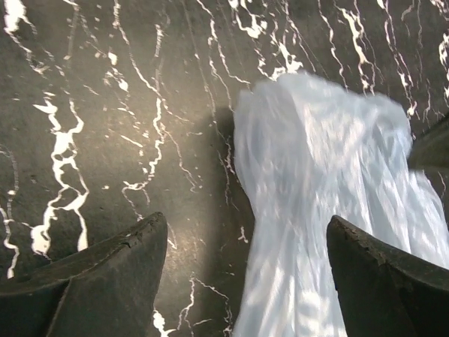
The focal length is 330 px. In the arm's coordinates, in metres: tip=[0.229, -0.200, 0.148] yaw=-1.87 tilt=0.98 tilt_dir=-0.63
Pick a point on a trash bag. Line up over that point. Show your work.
Trash bag: at (323, 136)
Going straight down, the gripper lands at: (174, 208)
Gap right in the image ≈ 0.087 m
Gap up in the image ≈ 0.055 m
Image right, in the arm's axes = (cos(yaw), sin(yaw)) = (cos(-1.87), sin(-1.87)) = (-0.295, -0.956)
Image up, in the arm's axes = (-sin(yaw), cos(yaw)) = (0.956, -0.295)
Move = gap right · image right + gap up · image up = 0.087 · (-0.295, -0.956) + 0.055 · (0.956, -0.295) = (0.027, -0.099) m
New position = tip + move = (0.229, -0.200) + (0.027, -0.099) = (0.256, -0.299) m
Length of the move = √(0.027² + (-0.099)²) = 0.103 m
Lined up before the move (within 0.02 m)? 0.103 ≥ 0.02, so no
